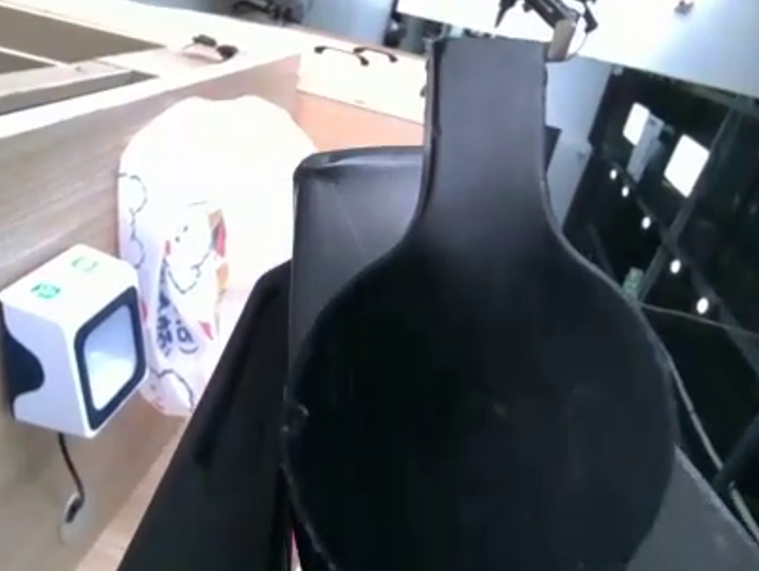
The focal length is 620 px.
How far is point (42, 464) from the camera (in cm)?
53.3
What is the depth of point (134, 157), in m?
0.512
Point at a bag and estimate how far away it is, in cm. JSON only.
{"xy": [212, 157], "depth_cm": 53.4}
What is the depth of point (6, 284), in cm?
41.5
